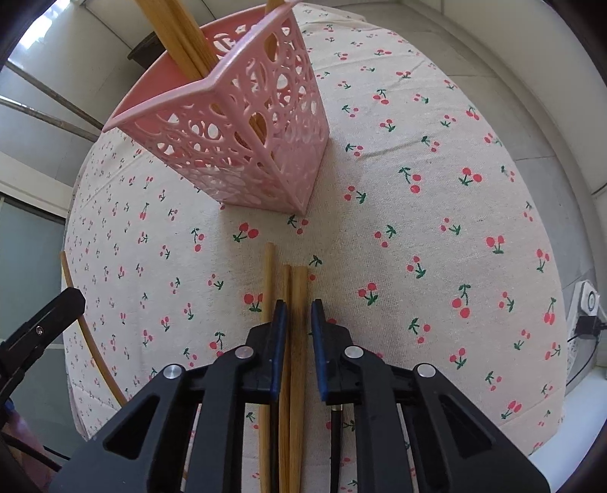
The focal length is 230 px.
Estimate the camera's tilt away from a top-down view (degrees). Roughly 20°
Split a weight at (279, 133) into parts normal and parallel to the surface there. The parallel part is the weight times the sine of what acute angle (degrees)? Roughly 88°
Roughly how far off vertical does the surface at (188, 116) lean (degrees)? Roughly 6°
